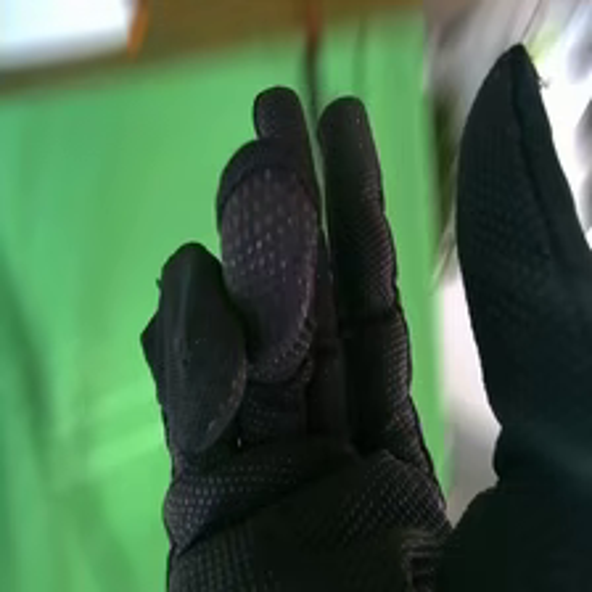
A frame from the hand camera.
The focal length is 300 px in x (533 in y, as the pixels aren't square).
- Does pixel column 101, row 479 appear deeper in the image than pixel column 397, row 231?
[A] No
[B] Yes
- A
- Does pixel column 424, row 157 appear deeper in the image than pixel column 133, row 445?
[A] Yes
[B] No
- A
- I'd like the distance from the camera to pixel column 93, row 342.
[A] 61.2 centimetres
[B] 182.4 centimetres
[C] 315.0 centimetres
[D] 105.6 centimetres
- D
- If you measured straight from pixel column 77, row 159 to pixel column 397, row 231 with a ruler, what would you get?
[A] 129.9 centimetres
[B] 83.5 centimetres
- A
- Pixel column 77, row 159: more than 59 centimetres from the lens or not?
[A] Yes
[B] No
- A
